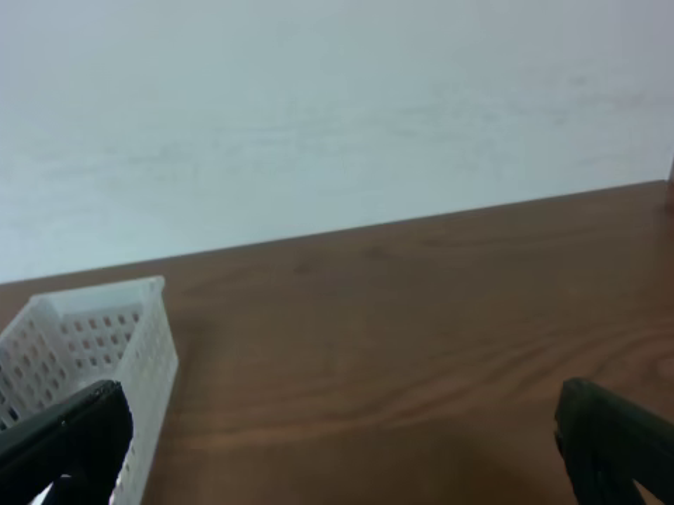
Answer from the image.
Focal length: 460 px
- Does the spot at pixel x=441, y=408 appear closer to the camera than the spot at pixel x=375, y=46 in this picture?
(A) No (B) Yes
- B
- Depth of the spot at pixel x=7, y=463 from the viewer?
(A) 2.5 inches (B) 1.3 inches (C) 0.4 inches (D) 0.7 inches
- A
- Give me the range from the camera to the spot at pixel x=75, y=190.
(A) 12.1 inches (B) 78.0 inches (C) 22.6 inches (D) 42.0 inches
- C
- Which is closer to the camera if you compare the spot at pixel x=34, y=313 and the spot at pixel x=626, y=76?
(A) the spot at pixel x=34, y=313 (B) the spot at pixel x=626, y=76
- A
